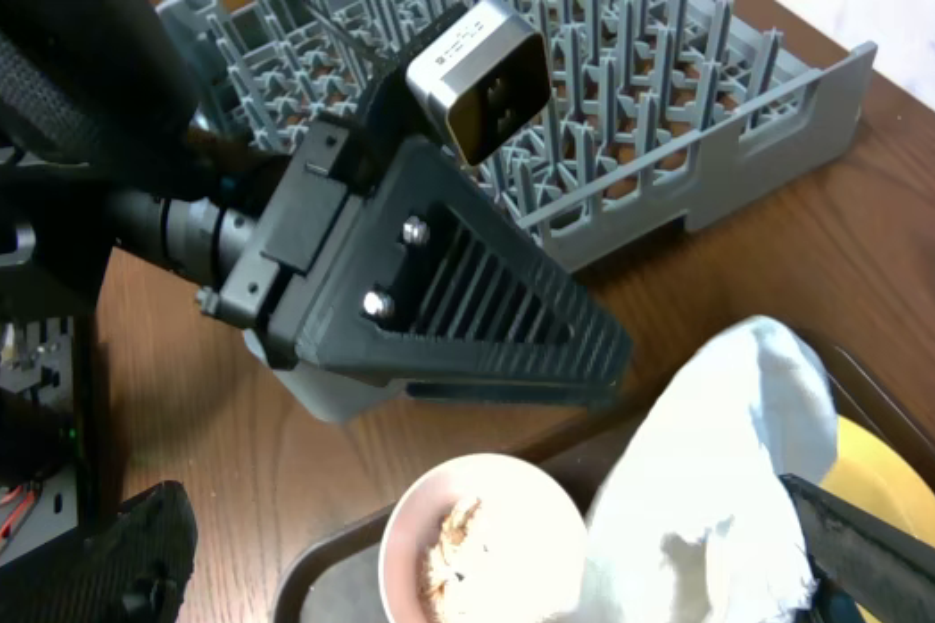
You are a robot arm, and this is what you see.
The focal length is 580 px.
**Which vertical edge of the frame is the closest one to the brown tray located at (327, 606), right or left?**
Left.

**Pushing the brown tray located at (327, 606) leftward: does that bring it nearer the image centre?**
No.

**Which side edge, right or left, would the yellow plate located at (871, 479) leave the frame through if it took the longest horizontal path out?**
Left.

